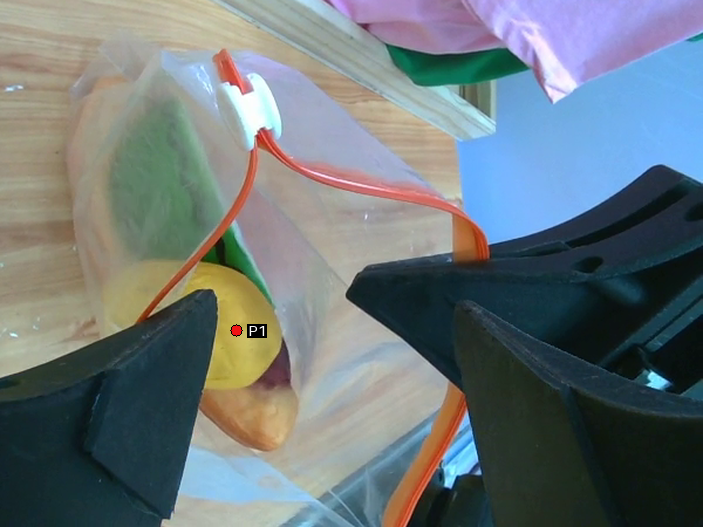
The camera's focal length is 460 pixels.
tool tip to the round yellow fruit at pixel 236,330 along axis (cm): 3.1
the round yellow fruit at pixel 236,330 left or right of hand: left
